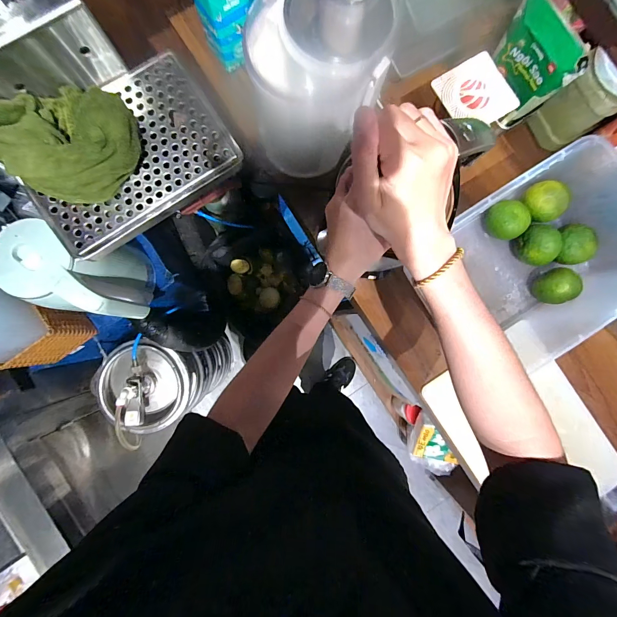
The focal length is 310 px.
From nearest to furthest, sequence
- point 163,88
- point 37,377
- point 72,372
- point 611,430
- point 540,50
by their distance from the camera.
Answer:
point 163,88 < point 540,50 < point 611,430 < point 37,377 < point 72,372

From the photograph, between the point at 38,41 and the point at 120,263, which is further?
the point at 120,263

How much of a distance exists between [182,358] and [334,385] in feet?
2.233

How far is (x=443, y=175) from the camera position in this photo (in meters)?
0.231

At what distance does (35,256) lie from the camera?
485mm

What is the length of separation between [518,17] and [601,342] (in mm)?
581

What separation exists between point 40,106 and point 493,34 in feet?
2.168

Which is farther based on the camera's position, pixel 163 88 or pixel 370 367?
pixel 370 367

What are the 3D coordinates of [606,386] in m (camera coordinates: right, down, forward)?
(0.569, 0.146, 0.622)

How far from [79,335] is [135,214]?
459mm

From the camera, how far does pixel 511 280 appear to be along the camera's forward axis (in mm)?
616

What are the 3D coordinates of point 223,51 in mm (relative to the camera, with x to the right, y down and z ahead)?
(-157, -473, 555)

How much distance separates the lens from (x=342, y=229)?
1.107ft

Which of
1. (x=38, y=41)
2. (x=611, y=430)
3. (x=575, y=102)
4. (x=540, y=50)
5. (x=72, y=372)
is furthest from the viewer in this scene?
(x=72, y=372)

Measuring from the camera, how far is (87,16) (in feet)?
0.938

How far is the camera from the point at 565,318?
56.8 centimetres

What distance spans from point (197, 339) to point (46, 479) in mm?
506

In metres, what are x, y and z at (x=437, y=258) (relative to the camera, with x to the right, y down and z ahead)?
(0.106, -0.042, 0.261)

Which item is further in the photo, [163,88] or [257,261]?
[257,261]

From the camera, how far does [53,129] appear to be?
305 mm

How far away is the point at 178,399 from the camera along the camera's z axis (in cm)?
81.6

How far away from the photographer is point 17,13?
0.894 feet

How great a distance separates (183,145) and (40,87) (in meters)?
0.149
